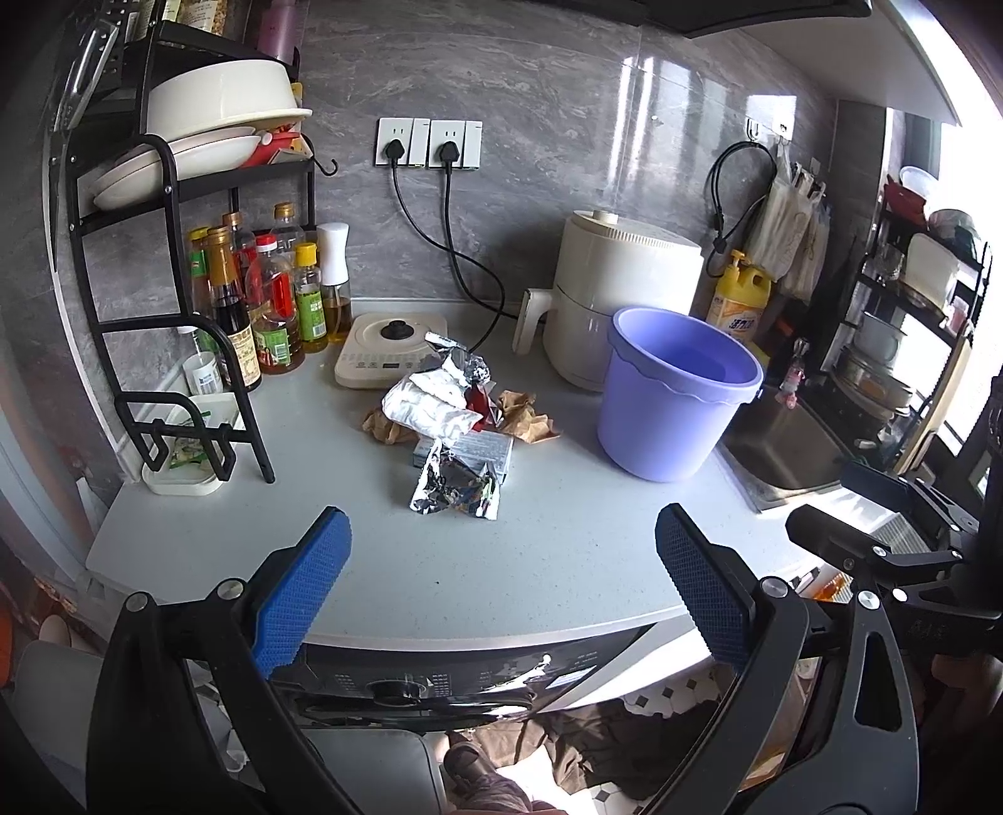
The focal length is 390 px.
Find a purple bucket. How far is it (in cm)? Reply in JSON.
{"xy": [681, 377], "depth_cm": 34.2}
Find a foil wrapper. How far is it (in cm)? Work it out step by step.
Pixel: (447, 485)
Opposite edges: (421, 473), (497, 500)
Span in the image = sqrt((497 - 421)^2 + (500 - 473)^2) = 81 px
Physical span ≈ 8.5 cm
Depth = focal length * physical span / span in the image = 390 * 8.5 / 81 = 40.9 cm
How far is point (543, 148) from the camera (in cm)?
56.6
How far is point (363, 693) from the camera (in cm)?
34.7
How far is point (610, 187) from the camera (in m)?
0.618
